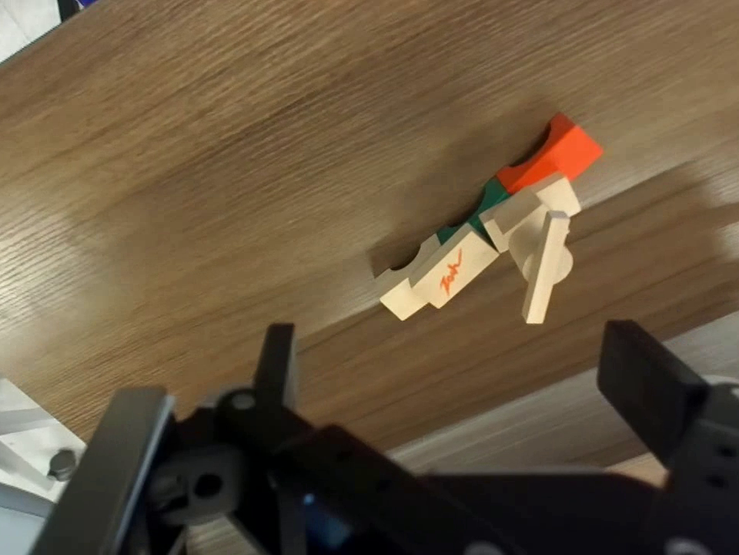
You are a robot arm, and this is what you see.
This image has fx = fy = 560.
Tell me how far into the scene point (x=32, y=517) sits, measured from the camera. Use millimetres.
About 958 millimetres from the camera.

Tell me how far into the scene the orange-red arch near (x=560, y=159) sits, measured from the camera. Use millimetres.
About 385 millimetres from the camera.

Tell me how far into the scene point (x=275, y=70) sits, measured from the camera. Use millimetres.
About 362 millimetres from the camera.

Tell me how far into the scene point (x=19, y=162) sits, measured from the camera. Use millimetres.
About 376 millimetres from the camera.

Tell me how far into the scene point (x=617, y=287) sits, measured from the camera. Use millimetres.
About 482 millimetres from the camera.

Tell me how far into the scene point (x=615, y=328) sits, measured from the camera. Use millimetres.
About 155 millimetres from the camera.

